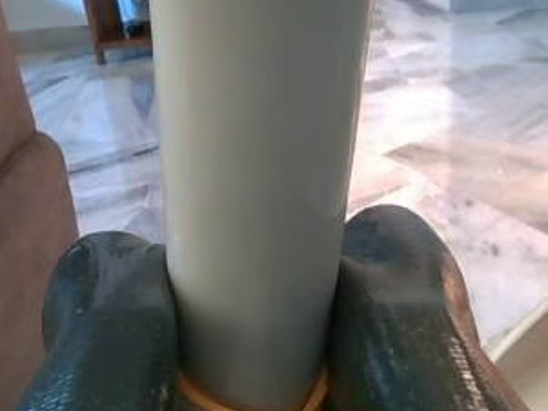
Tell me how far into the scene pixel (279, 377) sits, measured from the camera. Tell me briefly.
It's 0.087 meters away.
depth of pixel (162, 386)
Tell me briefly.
Roughly 0.068 meters.
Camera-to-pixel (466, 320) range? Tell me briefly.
I'd estimate 0.081 meters.
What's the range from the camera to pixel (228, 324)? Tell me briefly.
Depth: 0.083 meters.
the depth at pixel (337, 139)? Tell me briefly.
0.076 meters from the camera.
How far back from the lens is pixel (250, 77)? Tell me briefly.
Maybe 0.068 meters.
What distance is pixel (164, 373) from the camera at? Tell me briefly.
0.070 meters, roughly.
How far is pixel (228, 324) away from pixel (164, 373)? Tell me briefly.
Straight line: 0.014 meters.
